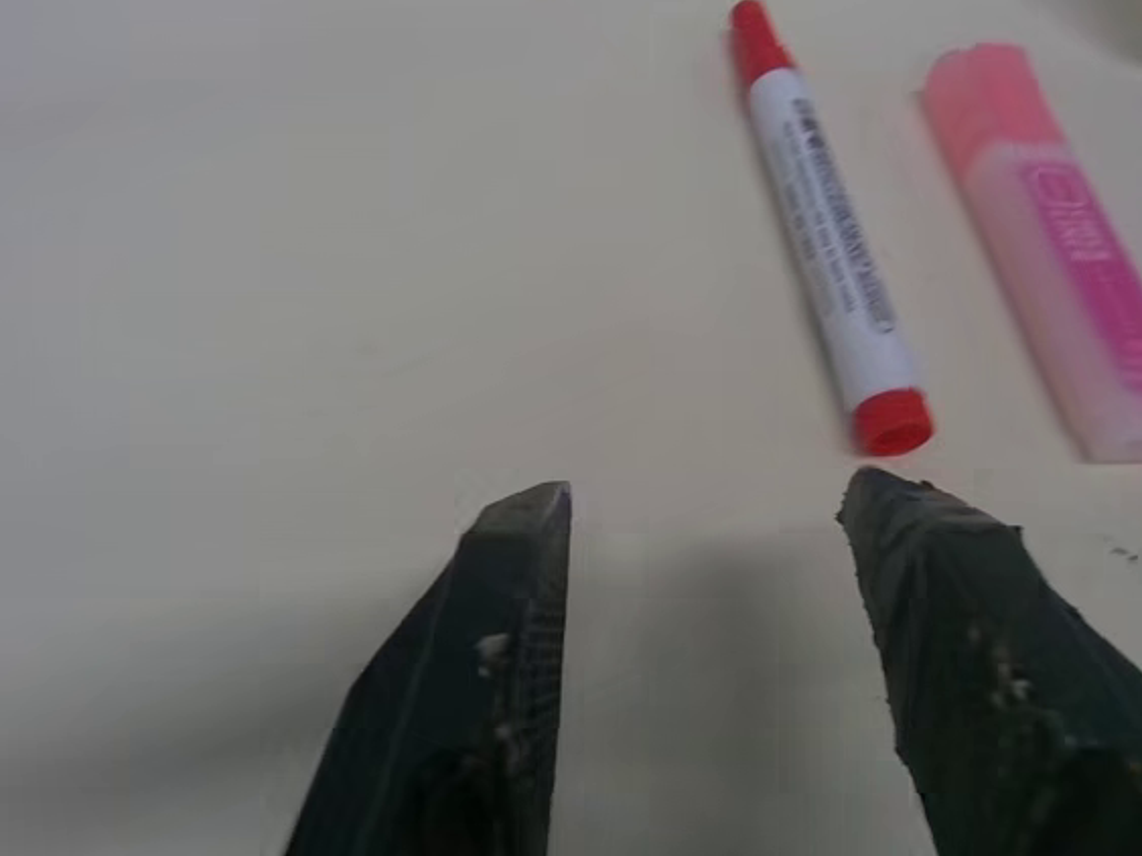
Measured from the camera, the marker at (x=885, y=406) is 0.14 meters away.
The distance between the lens and the pink highlighter is 0.14 meters.
